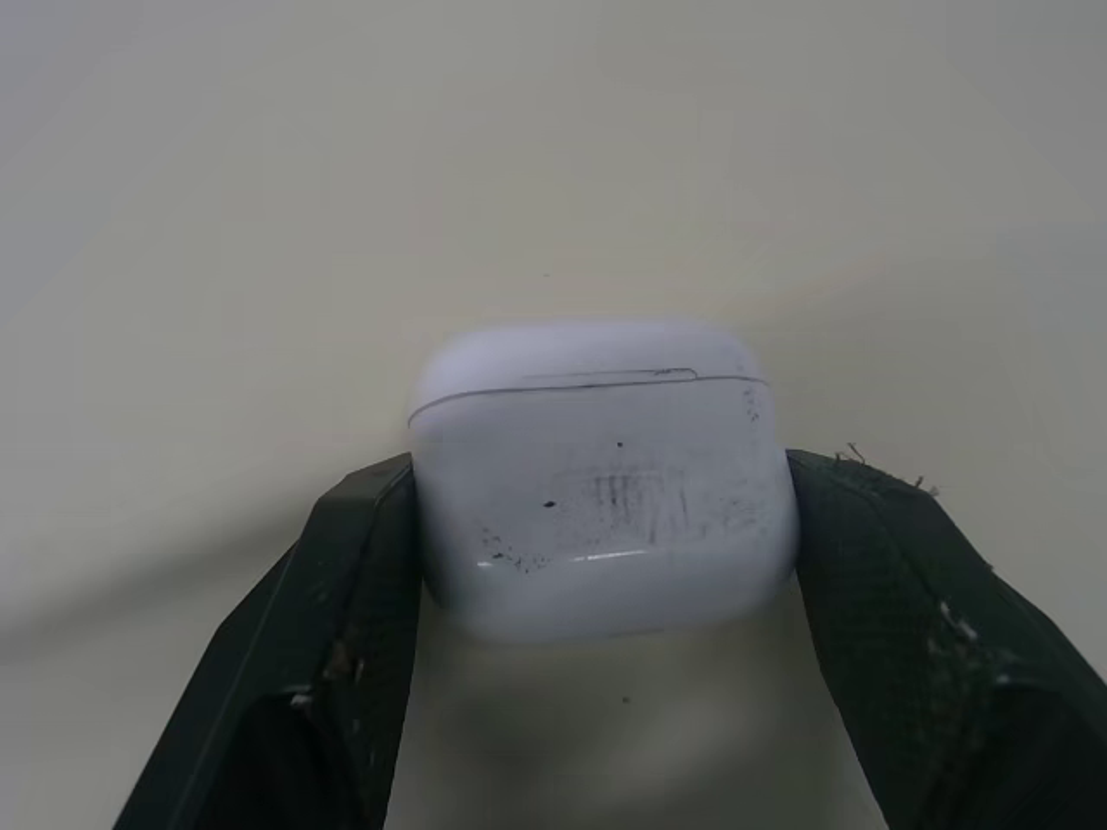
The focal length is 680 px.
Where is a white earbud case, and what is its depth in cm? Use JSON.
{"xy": [597, 476], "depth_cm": 8.5}
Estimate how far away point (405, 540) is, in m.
0.084
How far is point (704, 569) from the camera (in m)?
0.083
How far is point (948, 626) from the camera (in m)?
0.062
